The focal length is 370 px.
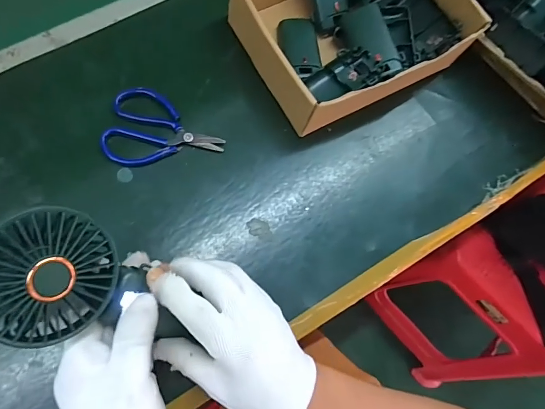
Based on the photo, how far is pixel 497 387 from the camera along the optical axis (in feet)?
4.23

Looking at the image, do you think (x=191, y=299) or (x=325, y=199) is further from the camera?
(x=325, y=199)

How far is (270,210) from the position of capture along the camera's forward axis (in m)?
0.39

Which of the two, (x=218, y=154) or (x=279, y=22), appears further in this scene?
(x=279, y=22)

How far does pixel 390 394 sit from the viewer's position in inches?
13.44

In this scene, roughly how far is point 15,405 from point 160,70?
1.175 ft

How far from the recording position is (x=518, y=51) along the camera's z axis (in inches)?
17.68

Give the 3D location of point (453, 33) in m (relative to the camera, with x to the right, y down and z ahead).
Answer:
(0.190, -0.185, 0.426)

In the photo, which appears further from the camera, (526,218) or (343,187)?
(526,218)

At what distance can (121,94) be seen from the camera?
386 mm

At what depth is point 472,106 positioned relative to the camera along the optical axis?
460 millimetres

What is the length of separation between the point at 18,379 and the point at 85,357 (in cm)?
12.2

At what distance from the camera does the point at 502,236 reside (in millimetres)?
702

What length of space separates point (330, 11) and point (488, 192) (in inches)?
10.32

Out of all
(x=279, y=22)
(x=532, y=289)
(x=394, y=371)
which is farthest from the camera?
(x=394, y=371)

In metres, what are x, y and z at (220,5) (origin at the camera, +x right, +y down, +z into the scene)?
(-0.064, -0.242, 0.439)

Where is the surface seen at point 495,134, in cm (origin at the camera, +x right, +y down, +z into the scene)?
(24.6, -8.0, 45.5)

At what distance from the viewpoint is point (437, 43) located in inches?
17.21

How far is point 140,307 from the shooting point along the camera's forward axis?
251 mm

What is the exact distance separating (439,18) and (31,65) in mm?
464

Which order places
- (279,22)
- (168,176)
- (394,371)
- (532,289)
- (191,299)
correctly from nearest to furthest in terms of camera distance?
(191,299)
(168,176)
(279,22)
(532,289)
(394,371)

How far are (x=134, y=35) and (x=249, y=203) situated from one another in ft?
0.79

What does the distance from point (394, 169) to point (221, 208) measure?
0.636ft
